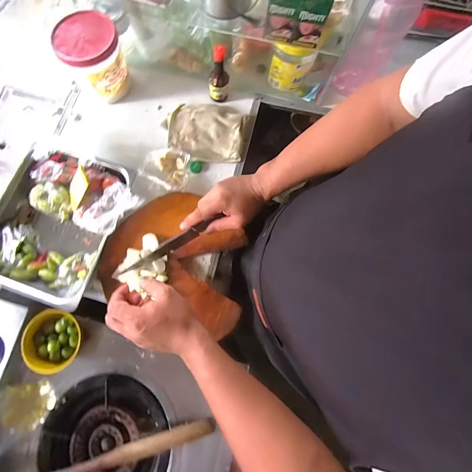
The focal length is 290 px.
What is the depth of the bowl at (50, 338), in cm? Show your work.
Opposite edges: (50, 308), (50, 374)
Physical span ≈ 13.7 cm
Span in the image = 374 − 308 = 66 px
Depth = focal length × physical span ÷ span in the image = 290 × 13.7 ÷ 66 = 60.2 cm
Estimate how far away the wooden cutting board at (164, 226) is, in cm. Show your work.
Opposite edges: (99, 258), (241, 312)
Physical span ≈ 32.5 cm
Span in the image = √((241 − 99)² + (312 − 258)²) = 152 px
Depth = focal length × physical span ÷ span in the image = 290 × 32.5 ÷ 152 = 62.0 cm
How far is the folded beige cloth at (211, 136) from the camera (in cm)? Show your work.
Opposite edges: (166, 123), (246, 123)
Physical span ≈ 19.7 cm
Span in the image = 246 − 166 = 80 px
Depth = focal length × physical span ÷ span in the image = 290 × 19.7 ÷ 80 = 71.4 cm
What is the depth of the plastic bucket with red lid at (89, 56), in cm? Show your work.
Opposite edges: (55, 24), (128, 88)
Physical span ≈ 22.4 cm
Span in the image = √((128 − 55)² + (88 − 24)²) = 97 px
Depth = focal length × physical span ÷ span in the image = 290 × 22.4 ÷ 97 = 67.0 cm
